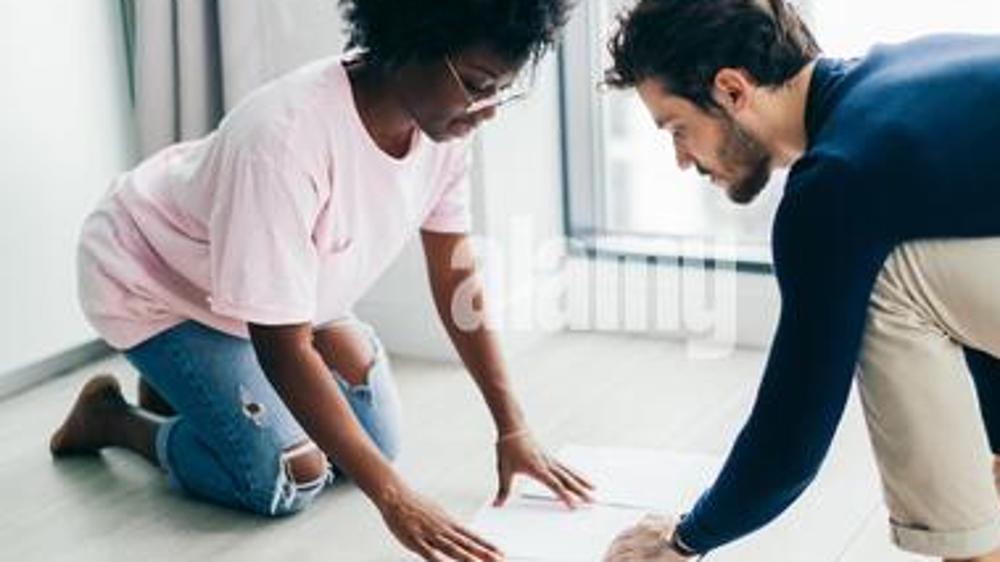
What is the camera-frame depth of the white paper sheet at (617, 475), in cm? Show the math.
Edges: (518, 479), (702, 493)
Real span across the view ≈ 25.4 cm
Span in the image = √((702 - 518)² + (493 - 479)²) = 185 px
Focal length ≈ 1620 px
Distance = focal length × real span / span in the image = 1620 × 25.4 / 185 = 222.4 cm
